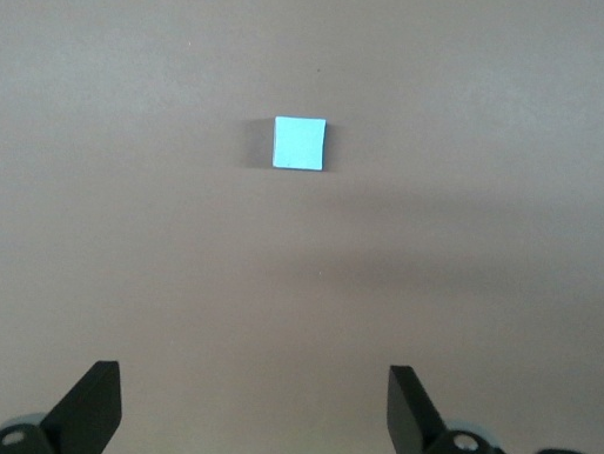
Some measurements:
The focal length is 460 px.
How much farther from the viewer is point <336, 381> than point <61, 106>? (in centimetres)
10.7 cm
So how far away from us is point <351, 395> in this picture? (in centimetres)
68.1 cm
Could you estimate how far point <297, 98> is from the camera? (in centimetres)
59.0 cm
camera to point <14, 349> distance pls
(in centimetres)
62.5 cm
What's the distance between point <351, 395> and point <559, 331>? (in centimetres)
32.2 cm
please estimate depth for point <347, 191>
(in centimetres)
62.0 cm
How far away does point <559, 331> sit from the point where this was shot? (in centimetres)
68.6 cm
